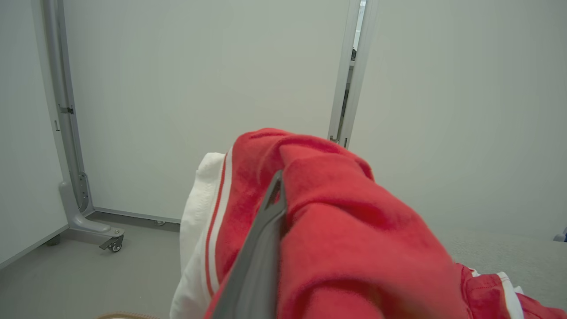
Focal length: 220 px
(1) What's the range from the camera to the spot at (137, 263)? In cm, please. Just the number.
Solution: 75.9
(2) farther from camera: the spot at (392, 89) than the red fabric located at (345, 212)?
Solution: Yes.
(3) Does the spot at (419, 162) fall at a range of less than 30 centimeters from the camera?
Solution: No.
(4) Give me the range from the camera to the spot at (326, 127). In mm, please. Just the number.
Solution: 763
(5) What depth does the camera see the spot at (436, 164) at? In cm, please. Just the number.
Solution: 76.8
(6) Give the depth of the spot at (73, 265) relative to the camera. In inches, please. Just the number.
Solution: 28.1
